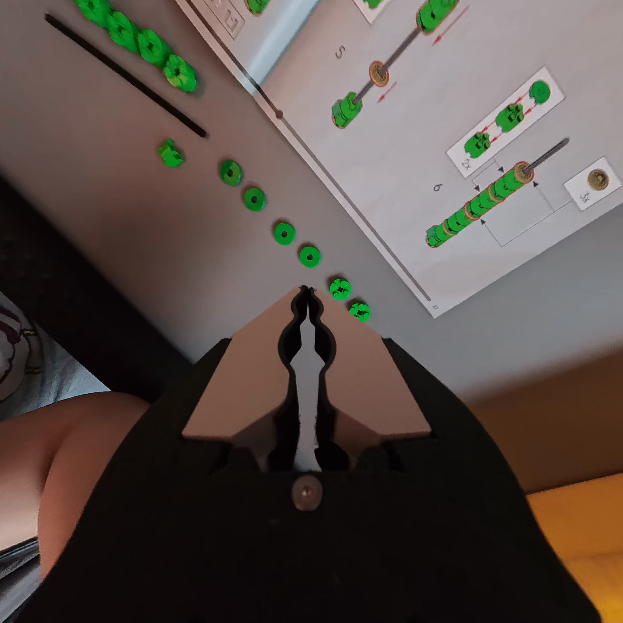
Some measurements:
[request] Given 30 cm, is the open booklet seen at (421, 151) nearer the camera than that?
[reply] Yes
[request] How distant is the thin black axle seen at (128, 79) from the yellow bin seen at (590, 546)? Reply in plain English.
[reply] My estimate is 44.7 cm.
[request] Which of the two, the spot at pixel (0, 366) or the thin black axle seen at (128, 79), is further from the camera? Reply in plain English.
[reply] The spot at pixel (0, 366), I'd say.
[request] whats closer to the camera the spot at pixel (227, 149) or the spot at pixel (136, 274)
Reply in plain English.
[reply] I'd say the spot at pixel (227, 149).
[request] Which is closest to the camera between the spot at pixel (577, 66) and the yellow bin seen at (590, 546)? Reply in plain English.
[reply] Closer: the spot at pixel (577, 66)
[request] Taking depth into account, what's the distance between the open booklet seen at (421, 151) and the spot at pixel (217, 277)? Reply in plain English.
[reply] 17.4 cm
